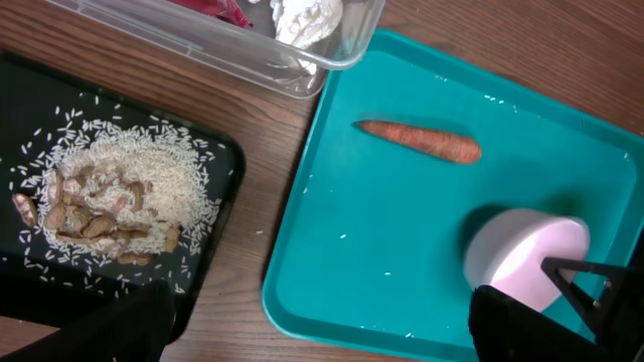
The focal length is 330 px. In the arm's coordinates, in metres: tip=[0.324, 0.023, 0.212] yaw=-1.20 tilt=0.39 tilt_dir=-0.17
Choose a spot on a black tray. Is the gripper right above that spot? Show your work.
Black tray: at (38, 89)
Where the gripper would land: (273, 189)
Gap right in the picture ≈ -0.182 m
Gap up in the picture ≈ 0.085 m
Picture right, in the arm's axes = (cos(yaw), sin(yaw)) = (cos(-1.20), sin(-1.20)) = (0.362, -0.932)
Picture up, in the arm's axes = (-sin(yaw), cos(yaw)) = (0.932, 0.362)
Move = gap right × picture right + gap up × picture up = -0.182 × (0.362, -0.932) + 0.085 × (0.932, 0.362) = (0.013, 0.200) m
Goal = tip + move = (0.324, 0.023) + (0.013, 0.200) = (0.337, 0.223) m
Distance to move = √(0.013² + 0.200²) = 0.200 m
Lined up (within 0.02 m)? 0.200 ≥ 0.02, so no
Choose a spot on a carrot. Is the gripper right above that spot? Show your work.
Carrot: at (448, 146)
Where the gripper would land: (273, 189)
Gap right in the picture ≈ 0.162 m
Gap up in the picture ≈ 0.042 m
Picture right, in the arm's axes = (cos(yaw), sin(yaw)) = (cos(-1.20), sin(-1.20)) = (0.362, -0.932)
Picture up, in the arm's axes = (-sin(yaw), cos(yaw)) = (0.932, 0.362)
Move = gap right × picture right + gap up × picture up = 0.162 × (0.362, -0.932) + 0.042 × (0.932, 0.362) = (0.098, -0.136) m
Goal = tip + move = (0.324, 0.023) + (0.098, -0.136) = (0.422, -0.113) m
Distance to move = √(0.098² + (-0.136)²) = 0.168 m
Lined up (within 0.02 m)? 0.168 ≥ 0.02, so no
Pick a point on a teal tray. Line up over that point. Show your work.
Teal tray: at (367, 291)
Where the gripper would land: (273, 189)
Gap right in the picture ≈ 0.095 m
Gap up in the picture ≈ -0.108 m
Picture right, in the arm's axes = (cos(yaw), sin(yaw)) = (cos(-1.20), sin(-1.20)) = (0.362, -0.932)
Picture up, in the arm's axes = (-sin(yaw), cos(yaw)) = (0.932, 0.362)
Move = gap right × picture right + gap up × picture up = 0.095 × (0.362, -0.932) + (-0.108) × (0.932, 0.362) = (-0.066, -0.128) m
Goal = tip + move = (0.324, 0.023) + (-0.066, -0.128) = (0.258, -0.105) m
Distance to move = √((-0.066)² + (-0.128)²) = 0.144 m
Already lined up (within 0.02 m)? 0.144 ≥ 0.02, so no
